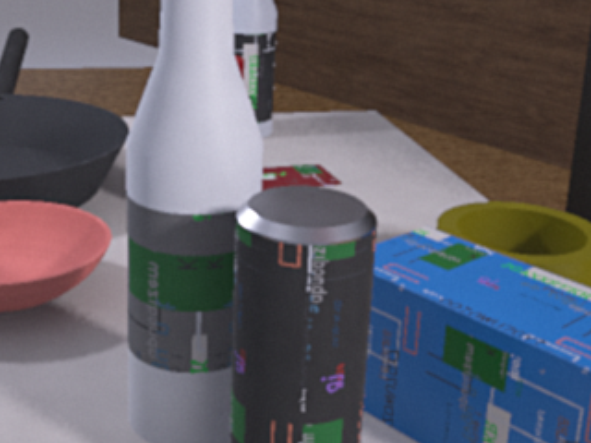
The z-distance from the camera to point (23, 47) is 0.96 metres.
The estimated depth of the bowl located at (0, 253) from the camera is 0.62 metres.
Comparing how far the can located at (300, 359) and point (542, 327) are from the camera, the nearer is the can located at (300, 359).
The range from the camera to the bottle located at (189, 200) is 0.40 metres.
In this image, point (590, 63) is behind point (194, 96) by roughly 0.68 metres.
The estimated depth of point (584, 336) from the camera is 0.41 metres.
